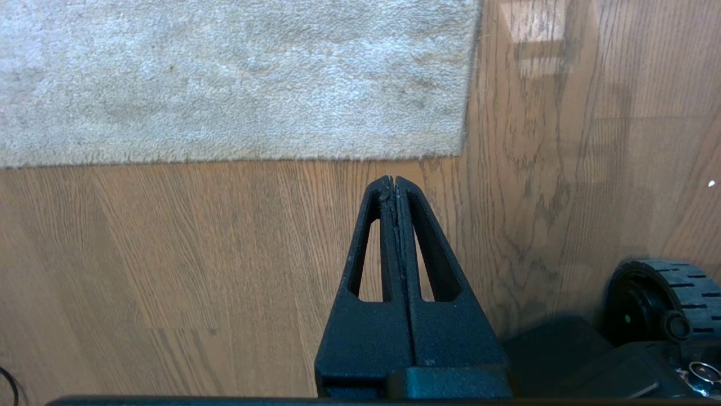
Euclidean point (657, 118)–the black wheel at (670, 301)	21.3 cm.
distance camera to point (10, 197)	51.3 cm.
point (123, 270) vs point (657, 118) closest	Point (657, 118).
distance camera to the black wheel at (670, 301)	41.6 cm.
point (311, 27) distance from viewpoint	39.0 cm.
